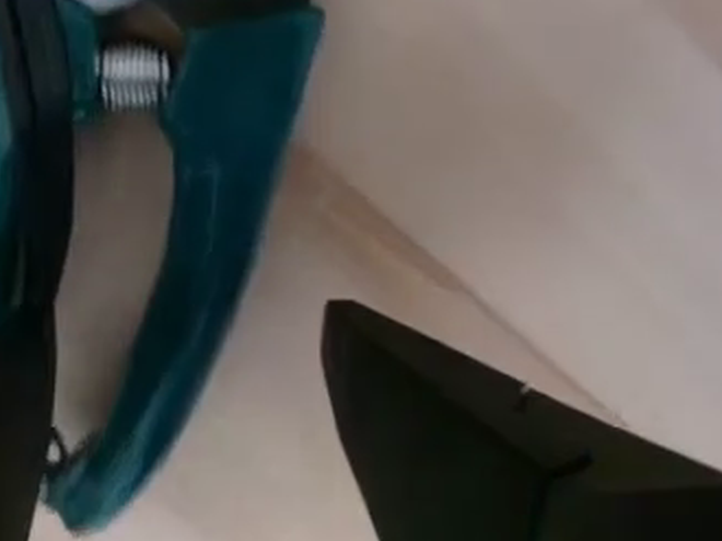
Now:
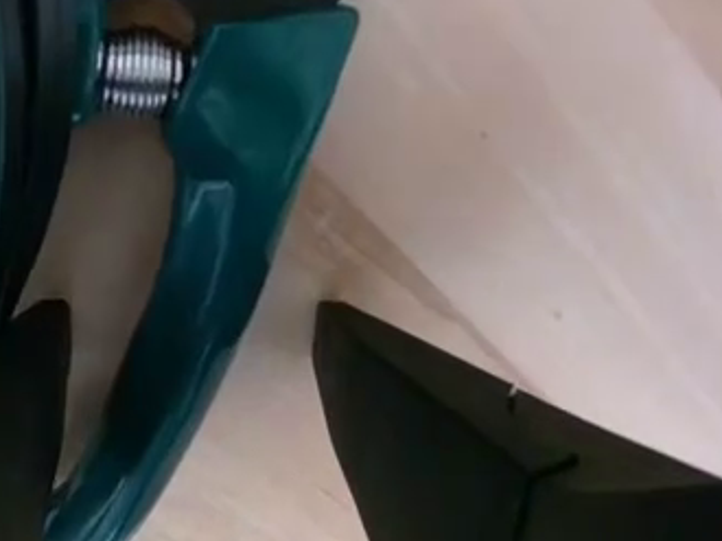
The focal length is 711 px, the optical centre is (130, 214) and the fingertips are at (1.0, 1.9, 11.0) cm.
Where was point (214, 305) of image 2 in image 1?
[207, 278]
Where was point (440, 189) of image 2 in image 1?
[429, 169]
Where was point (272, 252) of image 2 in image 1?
[259, 231]
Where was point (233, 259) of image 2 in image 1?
[222, 237]
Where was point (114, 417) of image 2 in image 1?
[131, 377]
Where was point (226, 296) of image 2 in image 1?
[217, 270]
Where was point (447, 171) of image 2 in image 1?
[434, 153]
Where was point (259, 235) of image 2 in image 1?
[245, 215]
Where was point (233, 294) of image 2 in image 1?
[223, 269]
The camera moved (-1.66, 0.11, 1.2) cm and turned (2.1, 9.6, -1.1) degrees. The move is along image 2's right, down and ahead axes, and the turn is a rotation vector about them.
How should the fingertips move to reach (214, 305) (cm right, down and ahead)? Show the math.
Same point in image 1: (207, 278)
Lens distortion: small
With the camera's turn undone = (207, 278) rotated by (-2.1, -9.6, 1.1) degrees = (86, 304)
Disparity in x = 86 - 214 = -128 px
Pixels from centre = 86 - 130 = -44 px
Depth = (focal length * move right - pixels from centre * move ahead) / disparity = (711 * (-1.66) - (-44) * 1.2) / (-128) = (-1180.26 - (-52.8)) / (-128) = -1127.46 / (-128) = 8.8 cm
Right of the camera = (x - centre x) * depth / focal length = (214 - 130) * 8.8 / 711 = 1.0 cm
Down from the camera = (y - centre y) * depth / focal length = (305 - 214) * 8.8 / 711 = 1.1 cm
Offset = (right, down, depth) - fingertips = (1.0, 1.1, 8.8) - (1.0, 1.9, 11.0) = (0.0, -0.8, -2.2) cm
Is that point where the fingertips would close? maybe
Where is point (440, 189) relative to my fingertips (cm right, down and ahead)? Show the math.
Same point in image 1: (429, 169)
Lens distortion: small
With the camera's turn undone = (429, 169) rotated by (-2.1, -9.6, 1.1) degrees = (297, 201)
Disparity in x = 297 - 440 = -143 px
Pixels from centre = 297 - 130 = 167 px
Depth = (focal length * move right - pixels from centre * move ahead) / disparity = (711 * (-1.66) - 167 * 1.2) / (-143) = (-1180.26 - 200.4) / (-143) = -1380.66 / (-143) = 9.7 cm
Right of the camera = (x - centre x) * depth / focal length = (440 - 130) * 9.7 / 711 = 4.2 cm
Down from the camera = (y - centre y) * depth / focal length = (189 - 214) * 9.7 / 711 = -0.3 cm
Offset = (right, down, depth) - fingertips = (4.2, -0.3, 9.7) - (1.0, 1.9, 11.0) = (3.2, -2.2, -1.3) cm
Is that point where the fingertips would close? no
